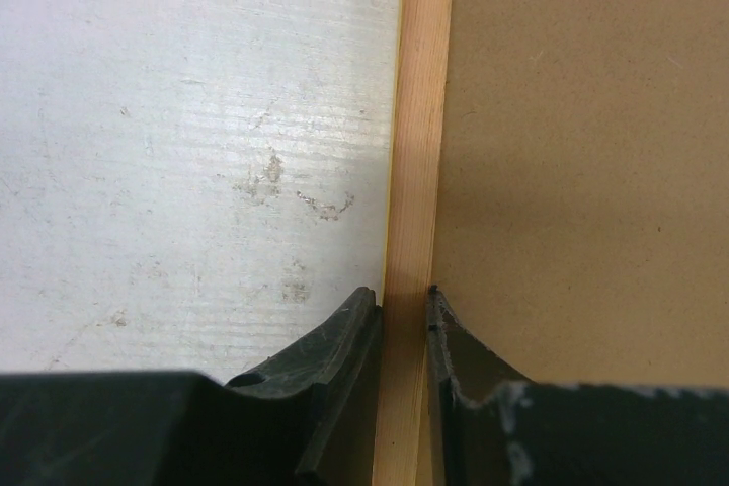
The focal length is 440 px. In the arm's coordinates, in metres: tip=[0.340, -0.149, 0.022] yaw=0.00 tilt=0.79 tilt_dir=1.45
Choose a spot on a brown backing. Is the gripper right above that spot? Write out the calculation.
Brown backing: pixel (641, 250)
Going straight down, the gripper lands at: (401, 298)
Error right in the image ≈ 0.086 m
Error up in the image ≈ 0.016 m
Image right, in the arm's axes = (cos(yaw), sin(yaw)) = (cos(0.00), sin(0.00)) = (1.000, 0.000)
Image up, in the arm's axes = (-sin(yaw), cos(yaw)) = (0.000, 1.000)
Move = error right × image right + error up × image up = 0.086 × (1.000, 0.000) + 0.016 × (0.000, 1.000) = (0.086, 0.016) m
New position = tip + move = (0.340, -0.149) + (0.086, 0.016) = (0.426, -0.133) m
Distance to move = √(0.086² + 0.016²) = 0.087 m
Lined up (within 0.02 m)? 0.087 ≥ 0.02, so no
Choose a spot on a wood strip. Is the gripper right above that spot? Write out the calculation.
Wood strip: pixel (423, 43)
Going straight down, the gripper lands at: (401, 298)
Error right in the image ≈ 0.006 m
Error up in the image ≈ 0.083 m
Image right, in the arm's axes = (cos(yaw), sin(yaw)) = (cos(0.00), sin(0.00)) = (1.000, 0.000)
Image up, in the arm's axes = (-sin(yaw), cos(yaw)) = (0.000, 1.000)
Move = error right × image right + error up × image up = 0.006 × (1.000, 0.000) + 0.083 × (0.000, 1.000) = (0.006, 0.083) m
New position = tip + move = (0.340, -0.149) + (0.006, 0.083) = (0.346, -0.066) m
Distance to move = √(0.006² + 0.083²) = 0.083 m
Lined up (within 0.02 m)? 0.083 ≥ 0.02, so no
